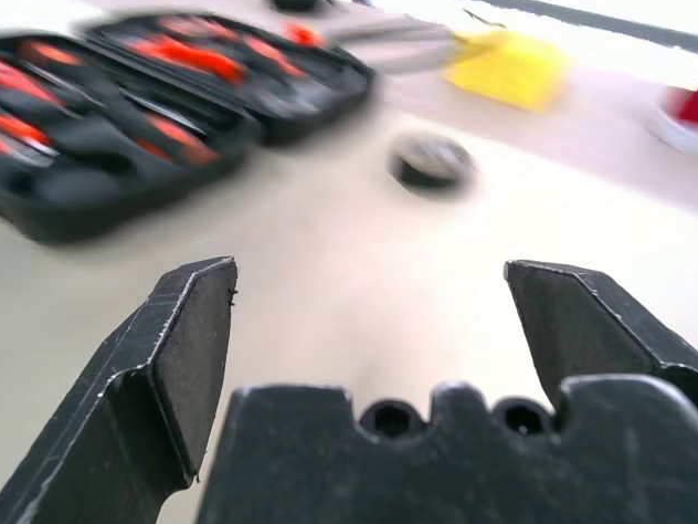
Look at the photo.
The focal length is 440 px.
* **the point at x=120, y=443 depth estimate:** 5.6 cm
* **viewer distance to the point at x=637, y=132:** 42.4 cm
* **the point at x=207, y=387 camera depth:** 7.7 cm
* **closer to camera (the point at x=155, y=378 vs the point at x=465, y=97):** the point at x=155, y=378
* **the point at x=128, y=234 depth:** 20.7 cm
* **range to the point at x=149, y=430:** 6.0 cm
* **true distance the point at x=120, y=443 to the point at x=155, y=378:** 0.9 cm
